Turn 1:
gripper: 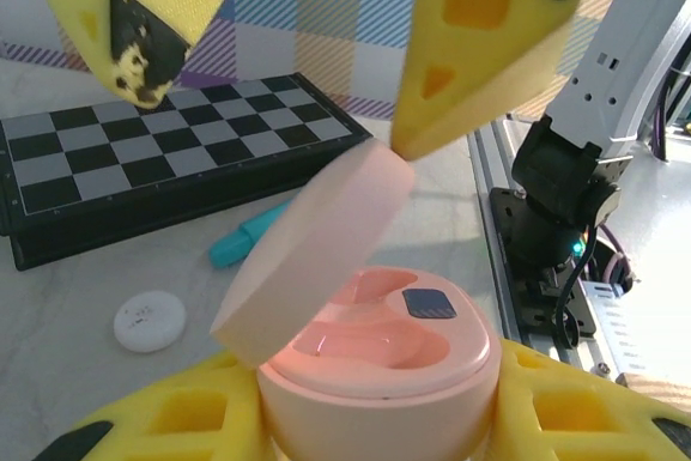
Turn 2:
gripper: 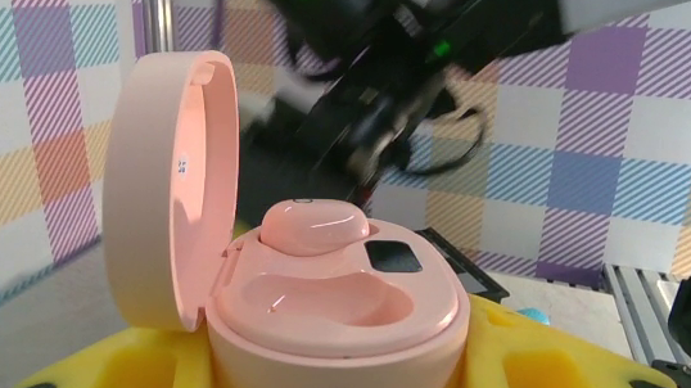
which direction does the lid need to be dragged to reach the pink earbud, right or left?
right
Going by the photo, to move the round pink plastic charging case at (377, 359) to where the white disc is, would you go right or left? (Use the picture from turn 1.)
left
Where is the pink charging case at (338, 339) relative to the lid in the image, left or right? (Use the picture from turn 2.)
right
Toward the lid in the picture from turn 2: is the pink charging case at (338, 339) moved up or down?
up
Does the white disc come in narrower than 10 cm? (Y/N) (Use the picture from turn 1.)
Y
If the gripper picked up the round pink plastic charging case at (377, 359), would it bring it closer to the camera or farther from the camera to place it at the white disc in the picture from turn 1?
farther
